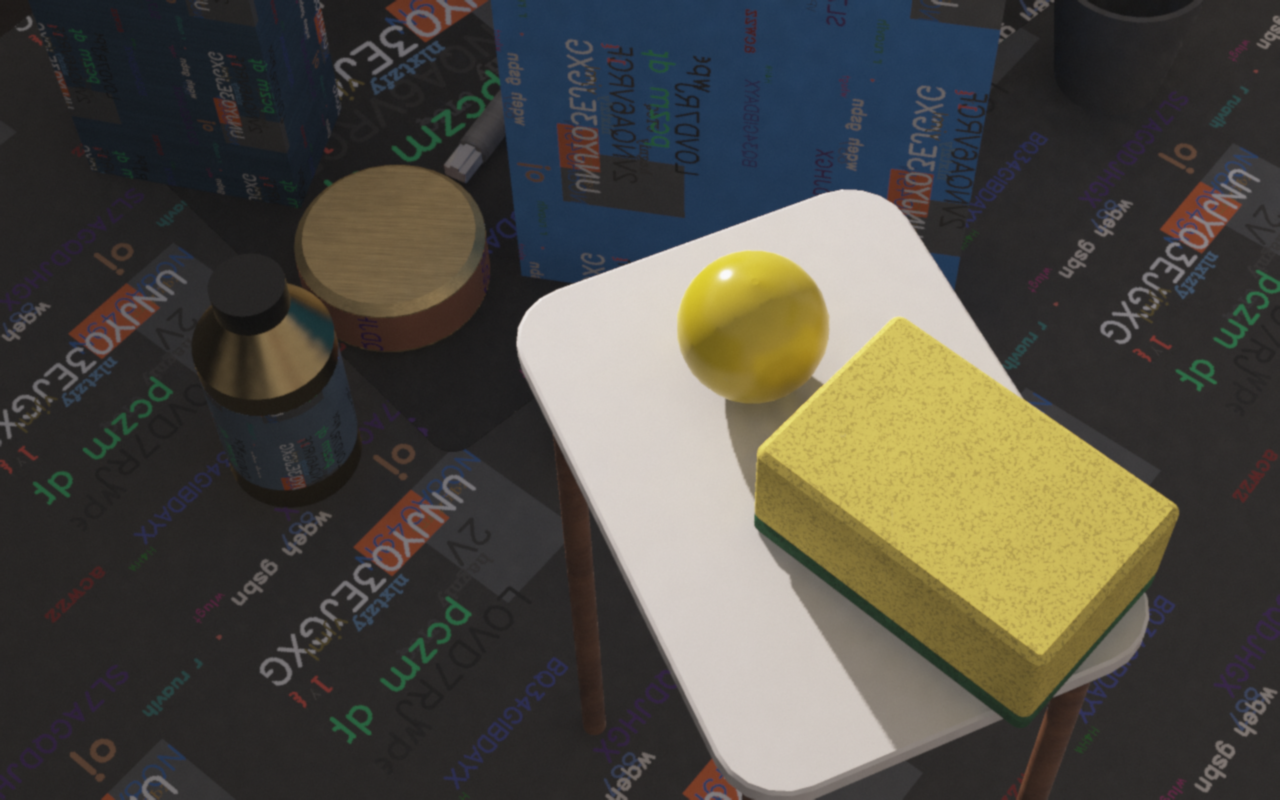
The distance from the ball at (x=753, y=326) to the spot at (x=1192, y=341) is 42.6 cm.
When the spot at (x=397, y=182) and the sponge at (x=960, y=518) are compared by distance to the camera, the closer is the sponge at (x=960, y=518).
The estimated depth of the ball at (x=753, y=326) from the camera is 56.6 cm.
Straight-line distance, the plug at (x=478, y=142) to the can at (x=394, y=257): 9.1 cm.
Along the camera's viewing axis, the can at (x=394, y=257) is 92.4 cm out.
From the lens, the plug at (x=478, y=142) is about 98.5 cm away.
